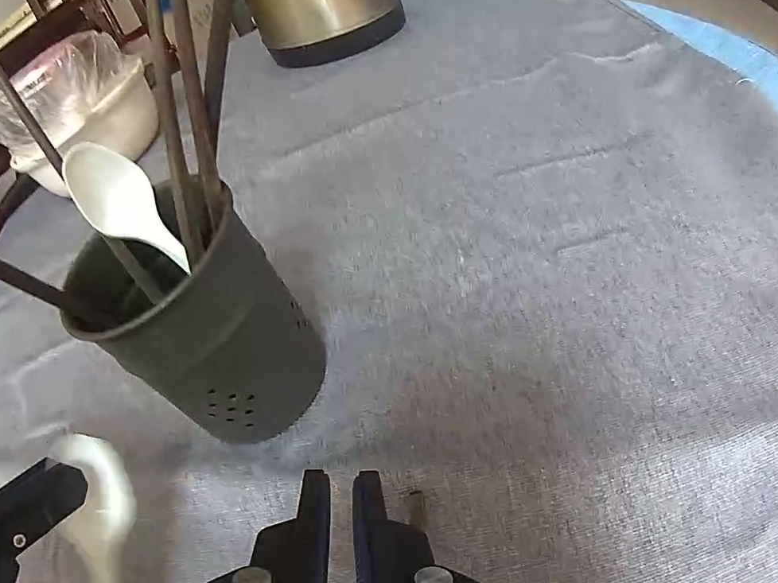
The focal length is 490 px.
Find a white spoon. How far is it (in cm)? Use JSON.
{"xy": [109, 187], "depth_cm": 18.5}
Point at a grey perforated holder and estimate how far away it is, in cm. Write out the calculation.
Position in the image: (228, 348)
Endpoints: (128, 371), (279, 277)
Size in the image = sqrt((279 - 128)^2 + (371 - 277)^2) = 178 px
Physical size: about 7.3 cm
Depth = focal length * physical size / size in the image = 490 * 7.3 / 178 = 20.1 cm
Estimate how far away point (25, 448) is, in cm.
29.9
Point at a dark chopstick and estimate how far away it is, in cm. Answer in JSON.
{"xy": [118, 248], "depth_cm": 18.9}
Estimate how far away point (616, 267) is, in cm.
21.2
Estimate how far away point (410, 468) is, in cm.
20.1
